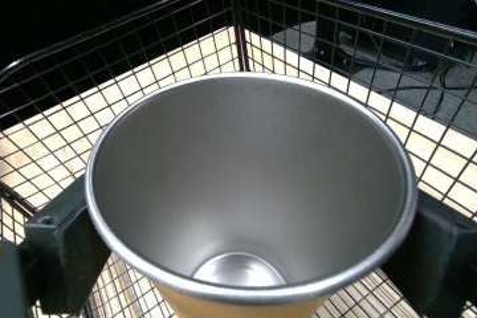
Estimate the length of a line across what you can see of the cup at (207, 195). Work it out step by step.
Actual span ≈ 7.4 cm
Edge pixels: (86, 195), (416, 195)
Span in pixels = 416 - 86 = 330 px
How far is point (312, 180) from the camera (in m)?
0.104
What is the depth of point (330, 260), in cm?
9.3
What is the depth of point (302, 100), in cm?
9.6
